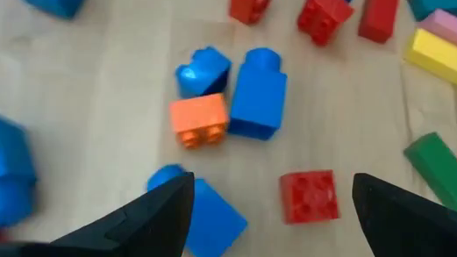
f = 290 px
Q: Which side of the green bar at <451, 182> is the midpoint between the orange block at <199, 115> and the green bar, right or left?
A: left
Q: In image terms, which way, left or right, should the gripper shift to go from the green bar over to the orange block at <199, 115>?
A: left
